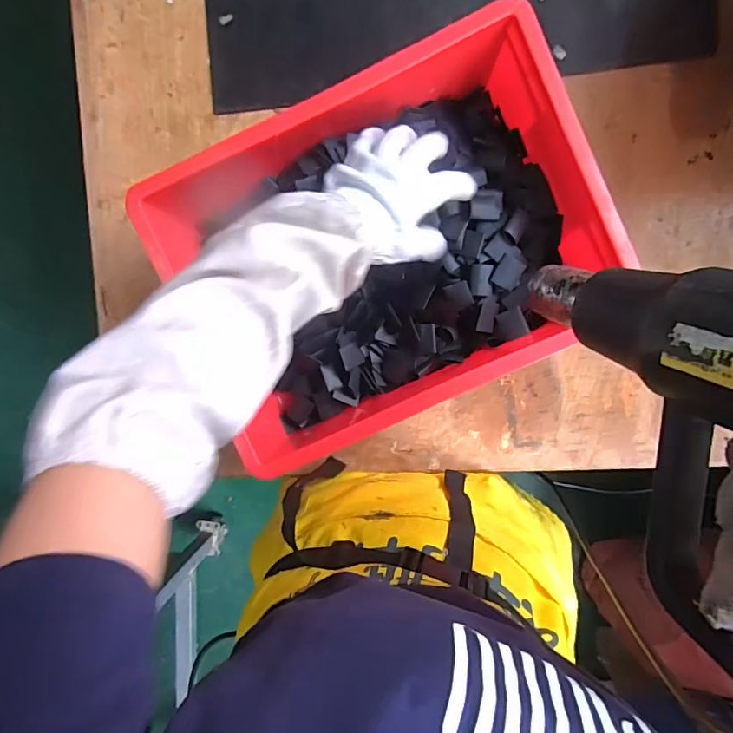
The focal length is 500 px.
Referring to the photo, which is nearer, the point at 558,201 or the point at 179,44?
the point at 558,201

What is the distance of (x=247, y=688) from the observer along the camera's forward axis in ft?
0.669

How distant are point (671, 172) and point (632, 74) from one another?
0.402ft

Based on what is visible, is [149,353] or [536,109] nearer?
[149,353]

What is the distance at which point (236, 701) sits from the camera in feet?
0.650

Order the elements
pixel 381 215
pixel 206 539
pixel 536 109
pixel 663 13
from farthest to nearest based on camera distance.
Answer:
pixel 206 539
pixel 663 13
pixel 536 109
pixel 381 215

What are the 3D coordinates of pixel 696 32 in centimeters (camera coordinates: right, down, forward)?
(37.3, -37.8, 56.5)

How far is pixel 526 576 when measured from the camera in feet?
1.455

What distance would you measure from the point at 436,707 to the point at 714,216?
2.038 feet

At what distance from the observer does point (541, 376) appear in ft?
1.989

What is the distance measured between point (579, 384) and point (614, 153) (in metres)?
0.273

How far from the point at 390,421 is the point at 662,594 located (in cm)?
26.3

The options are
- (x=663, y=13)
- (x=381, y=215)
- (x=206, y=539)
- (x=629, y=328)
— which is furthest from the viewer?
(x=206, y=539)

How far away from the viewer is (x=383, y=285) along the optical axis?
54.8 centimetres

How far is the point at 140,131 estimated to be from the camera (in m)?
0.601

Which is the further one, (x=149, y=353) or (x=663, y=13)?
(x=663, y=13)

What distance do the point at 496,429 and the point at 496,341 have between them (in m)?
0.136

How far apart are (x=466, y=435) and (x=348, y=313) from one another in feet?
0.698

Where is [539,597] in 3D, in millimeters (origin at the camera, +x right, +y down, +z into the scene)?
(152, 204, 438)

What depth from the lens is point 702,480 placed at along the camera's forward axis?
0.265 metres

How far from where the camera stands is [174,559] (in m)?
1.153

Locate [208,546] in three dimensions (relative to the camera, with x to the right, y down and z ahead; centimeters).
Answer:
(-40.7, 46.3, 127.3)

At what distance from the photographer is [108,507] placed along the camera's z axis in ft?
0.783
